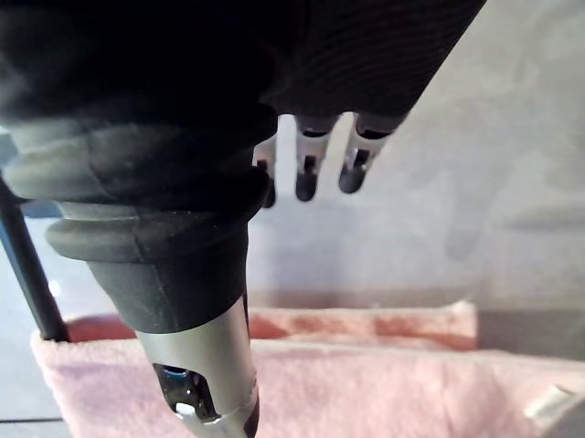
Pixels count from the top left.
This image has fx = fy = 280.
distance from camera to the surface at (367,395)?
around 9.8 in
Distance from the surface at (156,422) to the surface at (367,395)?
around 7.4 in
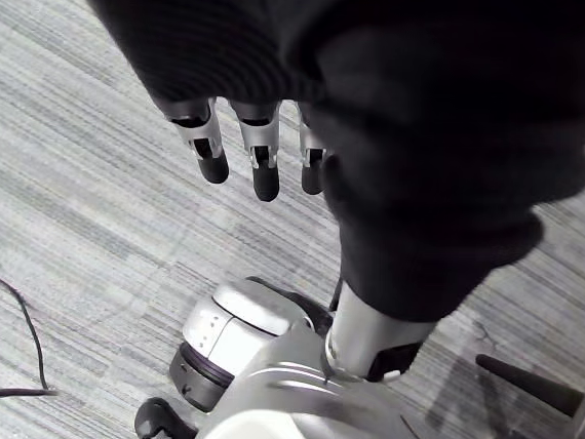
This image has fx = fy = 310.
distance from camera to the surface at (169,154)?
around 22.7 in
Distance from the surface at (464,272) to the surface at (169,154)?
around 23.2 in
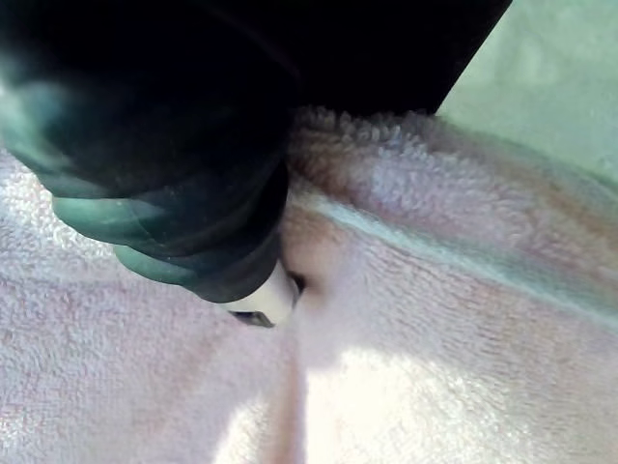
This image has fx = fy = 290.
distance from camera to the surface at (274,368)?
around 4.5 in
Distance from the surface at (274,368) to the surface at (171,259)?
around 2.9 in
